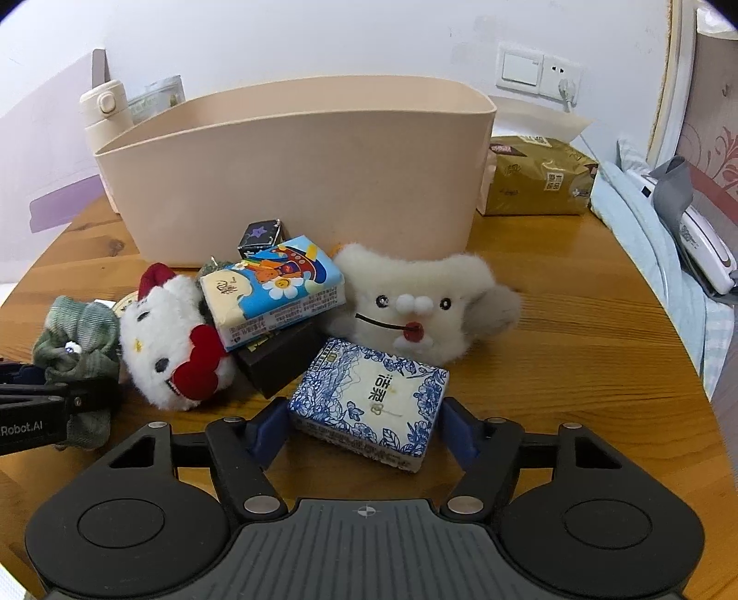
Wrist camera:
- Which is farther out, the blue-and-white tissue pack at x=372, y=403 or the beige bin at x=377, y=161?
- The beige bin
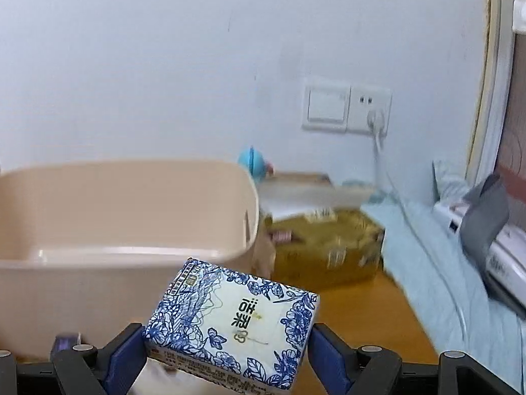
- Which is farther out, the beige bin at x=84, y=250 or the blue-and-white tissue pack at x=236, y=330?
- The beige bin
